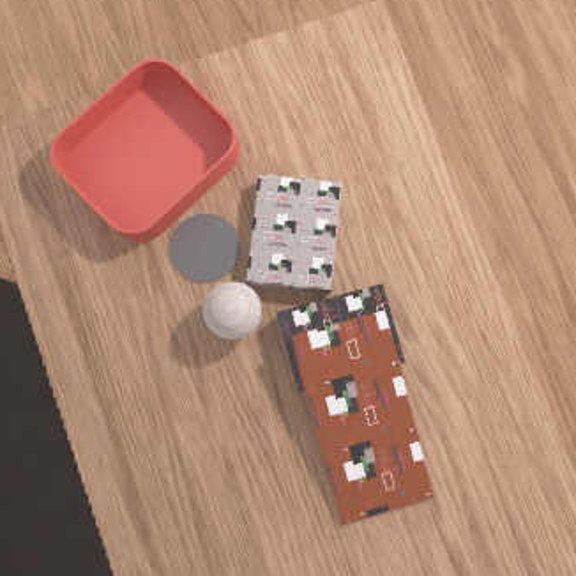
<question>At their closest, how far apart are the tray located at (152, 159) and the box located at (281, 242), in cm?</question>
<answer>4.1</answer>
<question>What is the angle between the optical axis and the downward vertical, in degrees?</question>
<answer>9</answer>
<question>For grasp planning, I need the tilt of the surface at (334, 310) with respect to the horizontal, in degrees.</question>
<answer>0</answer>
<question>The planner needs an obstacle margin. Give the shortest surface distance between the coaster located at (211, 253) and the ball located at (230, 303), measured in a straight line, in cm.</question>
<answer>2.4</answer>
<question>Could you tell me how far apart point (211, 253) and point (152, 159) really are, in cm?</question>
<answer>14.9</answer>
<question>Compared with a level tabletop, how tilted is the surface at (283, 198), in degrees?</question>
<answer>0</answer>
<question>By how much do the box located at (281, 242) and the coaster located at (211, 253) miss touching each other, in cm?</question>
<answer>1.5</answer>
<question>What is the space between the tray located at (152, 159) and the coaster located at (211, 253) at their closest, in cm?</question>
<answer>0.8</answer>
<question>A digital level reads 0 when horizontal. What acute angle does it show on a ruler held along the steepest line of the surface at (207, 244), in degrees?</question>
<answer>0</answer>
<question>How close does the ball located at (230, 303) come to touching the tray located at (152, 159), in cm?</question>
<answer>10.8</answer>
